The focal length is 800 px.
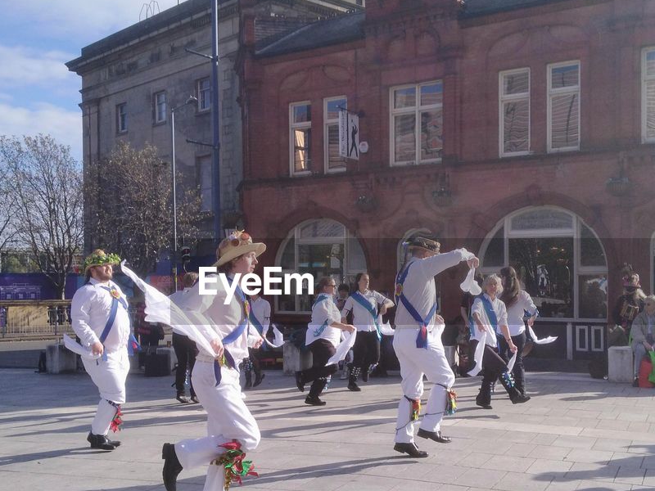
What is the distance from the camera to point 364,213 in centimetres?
2128

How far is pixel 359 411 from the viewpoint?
10.7m

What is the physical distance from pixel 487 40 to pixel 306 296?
8.54 meters

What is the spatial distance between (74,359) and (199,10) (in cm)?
1864

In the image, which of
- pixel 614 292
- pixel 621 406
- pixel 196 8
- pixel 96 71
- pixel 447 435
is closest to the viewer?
pixel 447 435

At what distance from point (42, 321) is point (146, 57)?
12.0 m

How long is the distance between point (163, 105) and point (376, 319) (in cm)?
2380

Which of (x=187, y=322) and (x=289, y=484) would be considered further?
(x=289, y=484)

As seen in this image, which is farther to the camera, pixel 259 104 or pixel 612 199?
pixel 259 104

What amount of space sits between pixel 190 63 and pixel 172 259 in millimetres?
10363

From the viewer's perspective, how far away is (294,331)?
1614cm

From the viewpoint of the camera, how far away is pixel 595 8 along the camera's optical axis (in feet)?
59.6

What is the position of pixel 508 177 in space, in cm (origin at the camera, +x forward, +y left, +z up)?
(1926, -432, 163)

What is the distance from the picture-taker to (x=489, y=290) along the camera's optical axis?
35.3ft

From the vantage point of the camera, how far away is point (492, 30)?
19.6m

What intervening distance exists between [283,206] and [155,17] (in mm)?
15288

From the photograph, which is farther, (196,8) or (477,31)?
(196,8)

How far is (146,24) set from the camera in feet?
113

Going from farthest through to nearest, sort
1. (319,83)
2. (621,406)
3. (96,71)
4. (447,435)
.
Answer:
(96,71), (319,83), (621,406), (447,435)

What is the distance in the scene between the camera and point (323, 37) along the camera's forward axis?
23.4 m

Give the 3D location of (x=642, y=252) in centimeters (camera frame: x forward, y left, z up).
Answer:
(1740, -684, -16)

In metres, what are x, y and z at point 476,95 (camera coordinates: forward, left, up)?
(19.84, -3.65, 3.68)

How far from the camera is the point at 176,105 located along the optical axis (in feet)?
108
